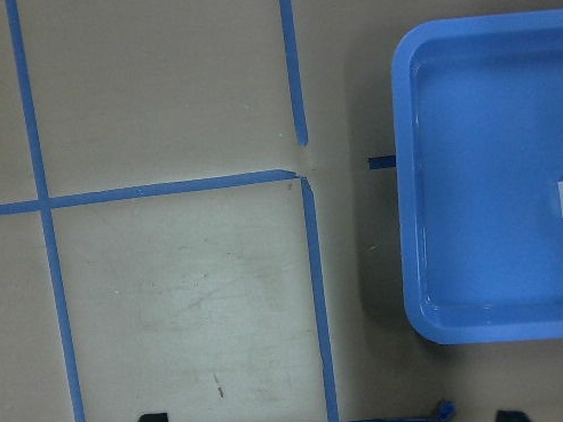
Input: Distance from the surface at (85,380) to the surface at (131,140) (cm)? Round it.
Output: 23cm
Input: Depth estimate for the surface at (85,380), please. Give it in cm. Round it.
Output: 50cm
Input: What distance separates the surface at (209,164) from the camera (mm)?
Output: 476mm
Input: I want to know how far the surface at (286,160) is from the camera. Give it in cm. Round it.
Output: 47cm
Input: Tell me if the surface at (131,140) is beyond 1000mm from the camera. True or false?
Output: False
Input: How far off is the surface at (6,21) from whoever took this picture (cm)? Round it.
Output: 48cm
